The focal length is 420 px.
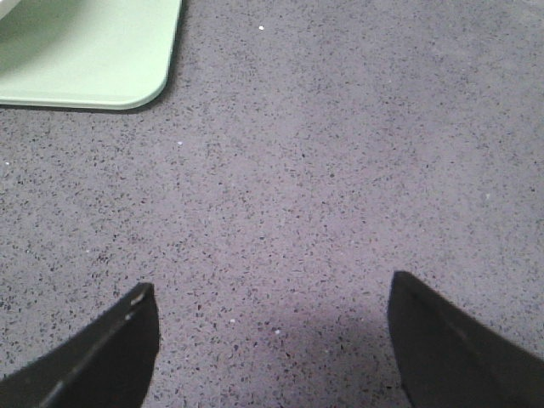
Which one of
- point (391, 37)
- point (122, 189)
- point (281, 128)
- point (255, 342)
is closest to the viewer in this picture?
point (255, 342)

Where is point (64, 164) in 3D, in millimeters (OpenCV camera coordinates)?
(-146, -21, 300)

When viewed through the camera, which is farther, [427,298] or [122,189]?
[122,189]

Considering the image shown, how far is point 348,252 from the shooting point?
275 millimetres

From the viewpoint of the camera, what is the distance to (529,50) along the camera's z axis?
1.238 feet

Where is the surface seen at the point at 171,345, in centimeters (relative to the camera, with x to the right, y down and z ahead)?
(-5.7, 8.7, 24.3)

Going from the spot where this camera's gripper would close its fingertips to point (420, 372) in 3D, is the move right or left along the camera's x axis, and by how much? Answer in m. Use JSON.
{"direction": "right", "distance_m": 0.031}

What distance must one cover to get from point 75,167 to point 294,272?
0.17m

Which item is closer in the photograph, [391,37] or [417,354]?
[417,354]

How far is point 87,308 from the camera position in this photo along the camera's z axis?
0.25 metres

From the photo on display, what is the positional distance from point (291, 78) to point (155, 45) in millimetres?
119

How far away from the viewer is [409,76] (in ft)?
1.17

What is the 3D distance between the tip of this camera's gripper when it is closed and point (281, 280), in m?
0.15

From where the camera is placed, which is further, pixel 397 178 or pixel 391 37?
pixel 391 37

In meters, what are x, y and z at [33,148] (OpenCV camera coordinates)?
(-0.171, -0.033, 0.306)

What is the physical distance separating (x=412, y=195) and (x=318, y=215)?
0.07 meters

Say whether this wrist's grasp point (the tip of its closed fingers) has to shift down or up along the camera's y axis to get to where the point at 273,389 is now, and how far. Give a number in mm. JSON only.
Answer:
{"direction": "down", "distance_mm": 76}

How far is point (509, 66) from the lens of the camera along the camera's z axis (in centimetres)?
36.7

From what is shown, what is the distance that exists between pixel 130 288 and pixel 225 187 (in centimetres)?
9.1

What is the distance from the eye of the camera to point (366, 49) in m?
0.37

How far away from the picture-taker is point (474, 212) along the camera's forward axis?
0.964 ft

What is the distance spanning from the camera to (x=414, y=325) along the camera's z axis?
0.318 ft

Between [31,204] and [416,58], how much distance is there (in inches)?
12.79

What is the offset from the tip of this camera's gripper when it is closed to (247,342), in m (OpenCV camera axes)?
(-0.016, 0.054, 0.129)

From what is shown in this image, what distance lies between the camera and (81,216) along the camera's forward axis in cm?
28.1

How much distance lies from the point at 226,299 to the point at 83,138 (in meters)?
0.16

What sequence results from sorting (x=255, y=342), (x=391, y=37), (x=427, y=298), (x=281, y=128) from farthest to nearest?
(x=391, y=37) → (x=281, y=128) → (x=255, y=342) → (x=427, y=298)
